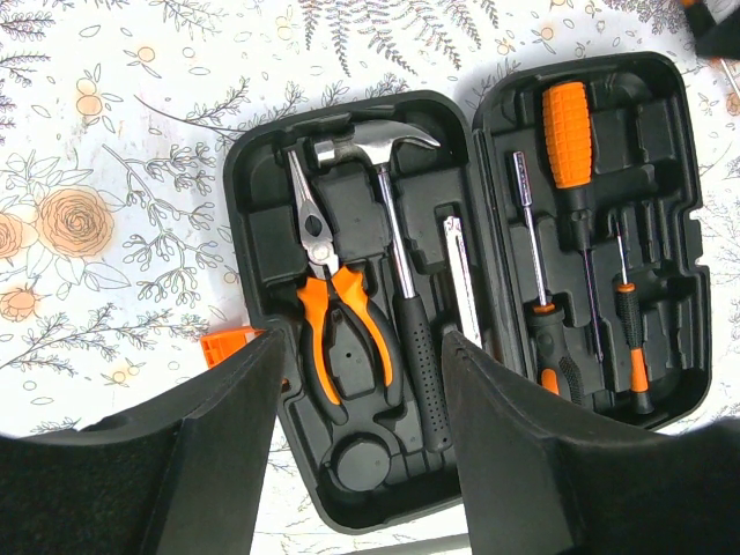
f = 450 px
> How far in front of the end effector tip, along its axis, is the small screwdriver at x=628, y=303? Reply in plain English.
For the fingertips to be even with the small screwdriver at x=628, y=303, the arm must advance 4.0 inches.
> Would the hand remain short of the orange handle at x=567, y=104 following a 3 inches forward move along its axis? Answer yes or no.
yes
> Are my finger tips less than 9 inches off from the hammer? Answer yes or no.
yes
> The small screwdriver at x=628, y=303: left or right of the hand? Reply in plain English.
In the photo, the small screwdriver at x=628, y=303 is found to the right of the gripper.
